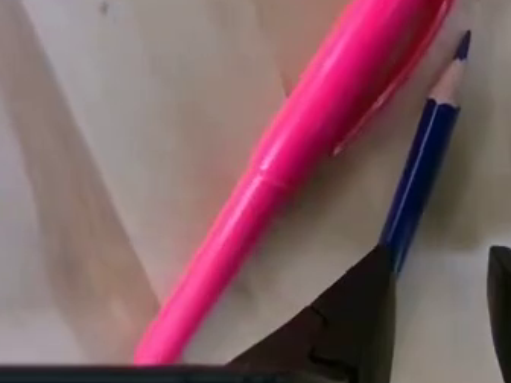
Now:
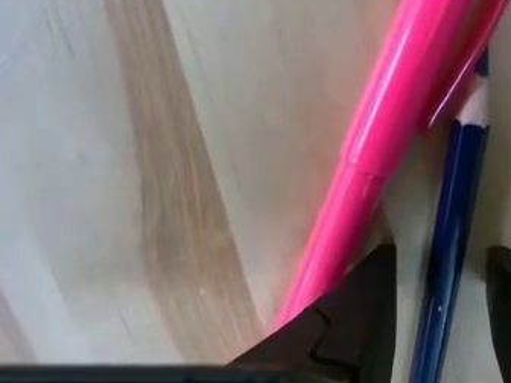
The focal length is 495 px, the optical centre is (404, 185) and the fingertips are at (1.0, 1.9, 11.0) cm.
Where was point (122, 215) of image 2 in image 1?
[23, 243]
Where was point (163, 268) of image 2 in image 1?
[69, 289]
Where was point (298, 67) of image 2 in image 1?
[168, 79]
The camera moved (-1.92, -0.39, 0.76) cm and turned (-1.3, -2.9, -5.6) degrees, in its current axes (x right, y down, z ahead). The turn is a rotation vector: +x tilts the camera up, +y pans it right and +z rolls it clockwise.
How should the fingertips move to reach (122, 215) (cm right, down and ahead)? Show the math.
Match in image 1: (23, 243)
Lens distortion: small
With the camera's turn undone = (23, 243) rotated by (1.3, 2.9, 5.6) degrees = (59, 195)
Shift in x = 59 - 122 = -63 px
Pixels from centre = 59 - 404 = -345 px
Depth = (focal length * move right - pixels from centre * move ahead) / shift = (495 * (-1.92) - (-345) * 0.76) / (-63) = (-950.4 - (-262.2)) / (-63) = -688.2 / (-63) = 10.9 cm
Right of the camera = (x - centre x) * depth / focal length = (122 - 404) * 10.9 / 495 = -6.2 cm
Down from the camera = (y - centre y) * depth / focal length = (215 - 185) * 10.9 / 495 = 0.7 cm
From the fingertips = (right, down, depth) - fingertips = (-6.2, 0.7, 10.9) - (1.0, 1.9, 11.0) = (-7.2, -1.2, -0.1) cm
Between the fingers? no
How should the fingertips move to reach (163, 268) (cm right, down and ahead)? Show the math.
Match in image 1: (69, 289)
Lens distortion: small
With the camera's turn undone = (69, 289) rotated by (1.3, 2.9, 5.6) degrees = (98, 243)
Shift in x = 98 - 163 = -65 px
Pixels from centre = 98 - 404 = -306 px
Depth = (focal length * move right - pixels from centre * move ahead) / shift = (495 * (-1.92) - (-306) * 0.76) / (-65) = (-950.4 - (-232.56)) / (-65) = -717.84 / (-65) = 11.0 cm
Right of the camera = (x - centre x) * depth / focal length = (163 - 404) * 11.0 / 495 = -5.4 cm
Down from the camera = (y - centre y) * depth / focal length = (268 - 185) * 11.0 / 495 = 1.8 cm
From the fingertips = (right, down, depth) - fingertips = (-5.4, 1.8, 11.0) - (1.0, 1.9, 11.0) = (-6.4, -0.1, 0.0) cm
Between the fingers? no
